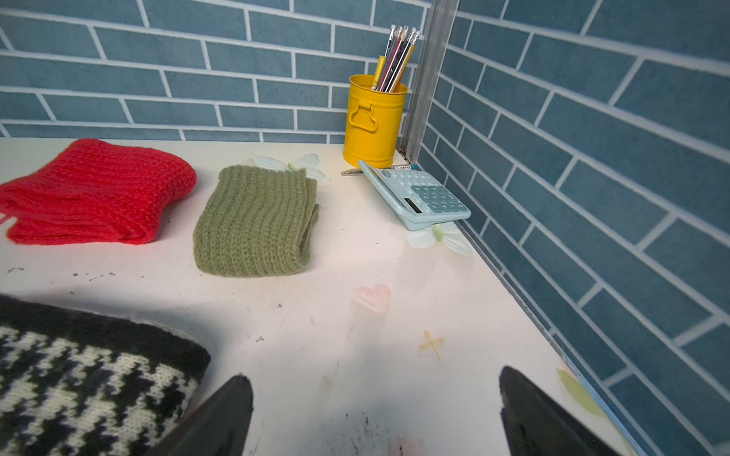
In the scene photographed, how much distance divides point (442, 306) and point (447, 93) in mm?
373

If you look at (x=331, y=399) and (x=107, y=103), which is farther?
(x=107, y=103)

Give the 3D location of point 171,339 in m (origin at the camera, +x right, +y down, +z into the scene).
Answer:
(-0.119, 0.060, 0.156)

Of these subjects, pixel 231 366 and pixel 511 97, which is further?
pixel 511 97

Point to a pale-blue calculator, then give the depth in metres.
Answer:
[419,198], 0.365 metres

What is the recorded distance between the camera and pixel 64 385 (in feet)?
0.43

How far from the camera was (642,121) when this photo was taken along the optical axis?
22.5 cm

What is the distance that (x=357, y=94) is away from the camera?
389 millimetres

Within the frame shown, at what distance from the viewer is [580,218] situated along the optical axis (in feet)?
0.91

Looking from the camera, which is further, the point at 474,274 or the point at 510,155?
the point at 510,155

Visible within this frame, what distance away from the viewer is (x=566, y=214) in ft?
0.96

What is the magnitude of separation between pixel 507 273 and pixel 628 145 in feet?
0.64

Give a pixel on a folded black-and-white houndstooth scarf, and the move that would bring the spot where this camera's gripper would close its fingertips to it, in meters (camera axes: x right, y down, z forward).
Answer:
(78, 379), offset (-0.151, 0.019, 0.038)

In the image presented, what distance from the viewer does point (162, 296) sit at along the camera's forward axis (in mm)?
225

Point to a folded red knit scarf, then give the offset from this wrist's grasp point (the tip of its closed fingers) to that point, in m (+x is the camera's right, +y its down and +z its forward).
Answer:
(90, 189), offset (-0.257, -0.090, 0.141)

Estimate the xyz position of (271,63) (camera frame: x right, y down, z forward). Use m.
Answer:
(-0.157, -0.262, 0.420)

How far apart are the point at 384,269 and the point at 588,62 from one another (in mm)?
288

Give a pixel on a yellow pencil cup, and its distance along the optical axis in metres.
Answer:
(373,122), 0.403 metres

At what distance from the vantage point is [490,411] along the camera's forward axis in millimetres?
202

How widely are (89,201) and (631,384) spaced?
1.720 ft

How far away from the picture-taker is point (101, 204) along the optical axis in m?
0.23
